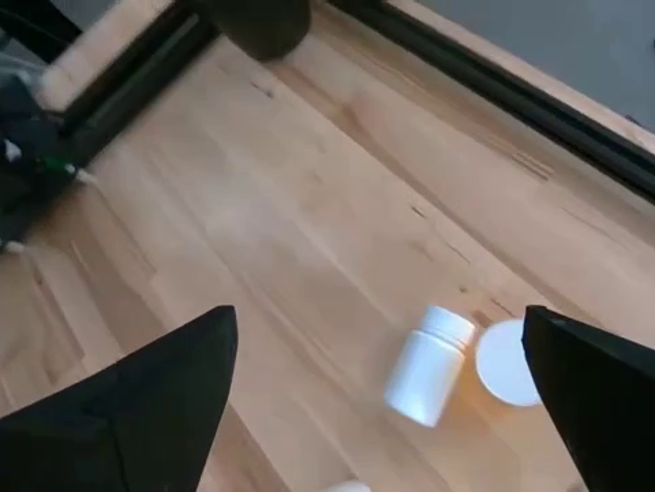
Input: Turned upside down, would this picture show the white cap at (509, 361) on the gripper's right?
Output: no
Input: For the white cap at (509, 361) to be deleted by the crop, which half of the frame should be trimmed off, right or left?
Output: right
